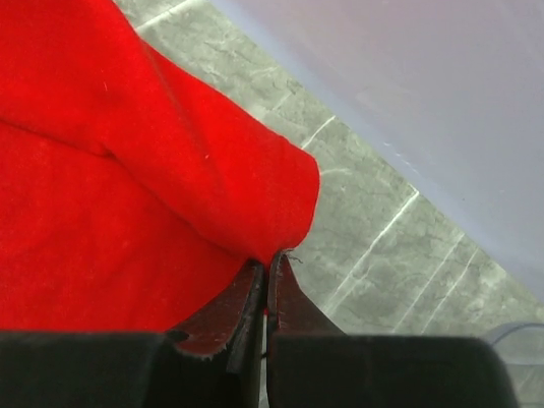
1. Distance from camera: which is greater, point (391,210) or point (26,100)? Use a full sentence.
From the camera's viewpoint, the farther of point (391,210) and point (26,100) is point (391,210).
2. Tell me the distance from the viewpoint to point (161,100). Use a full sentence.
Measured from the camera, point (161,100) is 5.5 inches away.
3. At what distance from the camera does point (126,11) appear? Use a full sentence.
Judging by eye, point (126,11) is 6.2 inches from the camera.
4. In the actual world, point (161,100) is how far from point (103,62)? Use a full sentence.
The actual distance between point (161,100) and point (103,62) is close to 0.9 inches.
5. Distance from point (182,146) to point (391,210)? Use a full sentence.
The Euclidean distance from point (391,210) to point (182,146) measures 4.9 inches.
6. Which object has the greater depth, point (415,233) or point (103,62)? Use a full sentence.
Of point (415,233) and point (103,62), the camera is farther from point (415,233).
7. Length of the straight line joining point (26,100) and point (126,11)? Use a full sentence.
The direct distance between point (26,100) and point (126,11) works out to 2.1 inches.
